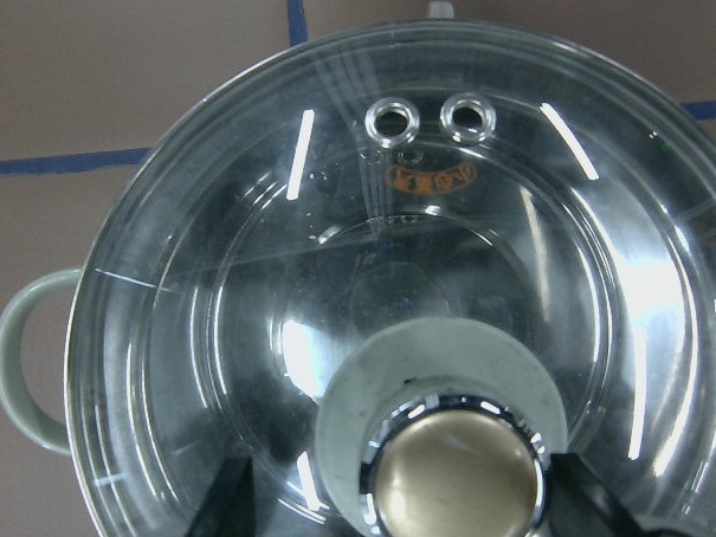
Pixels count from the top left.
Assess if the point at 411,348 is at a larger distance from the camera than the point at 482,508. Reply YES or NO.
Answer: YES
quick check: the point at 102,450 or the point at 376,532 closer to cam?
Answer: point at 376,532
For this image, determine the depth of the point at 146,496. (Unit: centimetres) Leave out the unit.
Answer: 18.7
Which is nearer to us in this shot, the point at 501,512 or the point at 580,440?
Answer: point at 501,512
How far do you reckon the point at 146,496 is from the point at 411,348 (centimetres)? Leave out the unit.
Answer: 11.2
